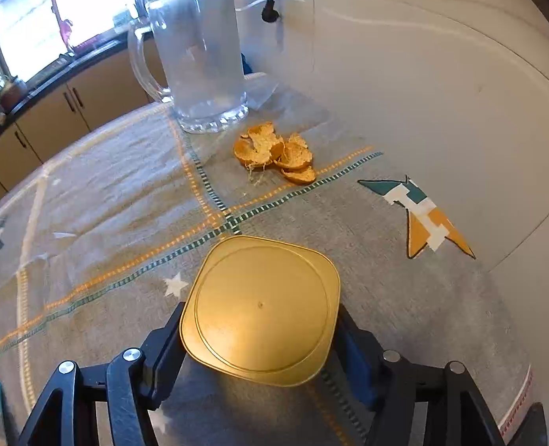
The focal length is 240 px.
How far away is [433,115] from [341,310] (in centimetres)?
28.5

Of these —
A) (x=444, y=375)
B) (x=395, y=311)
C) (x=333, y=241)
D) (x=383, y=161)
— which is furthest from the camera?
(x=383, y=161)

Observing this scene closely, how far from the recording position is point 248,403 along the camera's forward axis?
10.3 cm

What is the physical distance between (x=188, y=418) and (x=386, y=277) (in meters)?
0.150

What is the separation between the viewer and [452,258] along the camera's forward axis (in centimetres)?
15.0

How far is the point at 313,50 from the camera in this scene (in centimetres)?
37.8

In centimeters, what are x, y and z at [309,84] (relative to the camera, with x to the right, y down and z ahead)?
(7.6, -29.3, 45.0)

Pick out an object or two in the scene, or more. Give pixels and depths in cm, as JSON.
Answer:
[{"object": "gold square lidded container", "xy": [260, 313], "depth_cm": 9.7}]

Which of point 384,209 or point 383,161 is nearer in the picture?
point 384,209

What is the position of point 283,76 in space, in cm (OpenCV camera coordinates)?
(2.8, -36.2, 51.8)

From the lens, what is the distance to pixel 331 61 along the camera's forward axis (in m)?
0.355

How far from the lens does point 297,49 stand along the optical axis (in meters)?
0.417

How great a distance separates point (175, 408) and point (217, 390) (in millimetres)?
29

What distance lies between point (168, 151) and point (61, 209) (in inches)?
5.65

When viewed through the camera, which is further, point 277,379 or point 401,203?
point 401,203

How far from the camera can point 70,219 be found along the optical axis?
18.4 centimetres

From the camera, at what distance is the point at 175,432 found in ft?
0.292

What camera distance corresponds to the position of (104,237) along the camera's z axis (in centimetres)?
16.9
